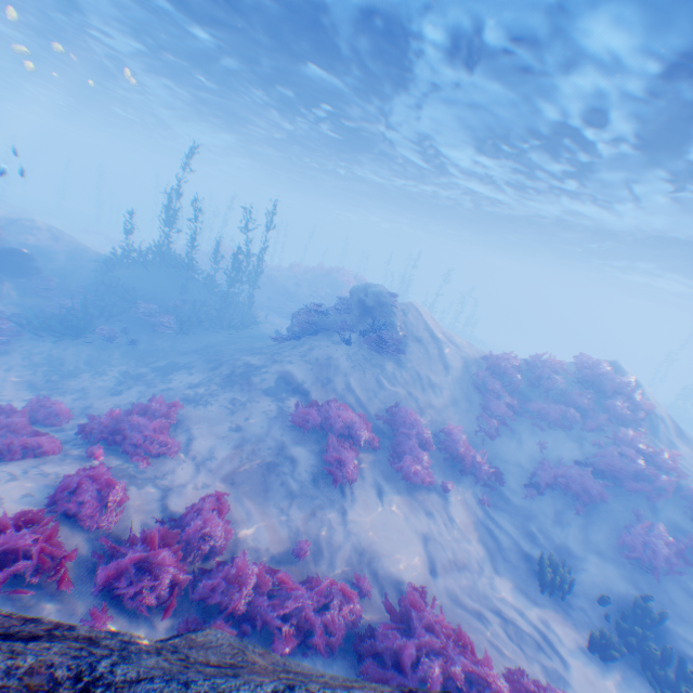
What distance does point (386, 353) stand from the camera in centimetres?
1345

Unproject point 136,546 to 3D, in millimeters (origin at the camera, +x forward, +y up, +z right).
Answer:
(5238, -3020, -3168)

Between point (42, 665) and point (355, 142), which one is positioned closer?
point (42, 665)

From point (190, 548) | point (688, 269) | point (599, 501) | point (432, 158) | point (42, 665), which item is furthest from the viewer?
point (688, 269)

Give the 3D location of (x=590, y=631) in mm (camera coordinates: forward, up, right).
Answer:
(7645, -6295, 5387)

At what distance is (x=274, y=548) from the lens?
281 inches

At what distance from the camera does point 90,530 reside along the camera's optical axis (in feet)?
18.0

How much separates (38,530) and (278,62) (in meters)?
18.4

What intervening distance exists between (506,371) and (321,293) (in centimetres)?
1524

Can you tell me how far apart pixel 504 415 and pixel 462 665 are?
9524mm

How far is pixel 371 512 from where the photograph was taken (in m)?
8.77

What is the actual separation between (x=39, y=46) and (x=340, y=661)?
118 ft

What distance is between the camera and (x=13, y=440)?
704 cm

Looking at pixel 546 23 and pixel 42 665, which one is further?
pixel 546 23

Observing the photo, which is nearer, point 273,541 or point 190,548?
point 190,548

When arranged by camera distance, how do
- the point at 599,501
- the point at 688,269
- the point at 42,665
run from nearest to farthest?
the point at 42,665, the point at 599,501, the point at 688,269

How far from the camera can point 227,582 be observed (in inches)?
226

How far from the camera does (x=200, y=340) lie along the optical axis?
16.7 m

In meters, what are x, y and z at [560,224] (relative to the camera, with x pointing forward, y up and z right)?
(27.25, 9.58, 16.82)

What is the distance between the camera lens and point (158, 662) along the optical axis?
2.48 meters

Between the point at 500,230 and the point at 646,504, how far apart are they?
1227 inches

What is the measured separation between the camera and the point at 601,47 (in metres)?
9.20

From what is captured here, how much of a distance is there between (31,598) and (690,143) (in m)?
20.5
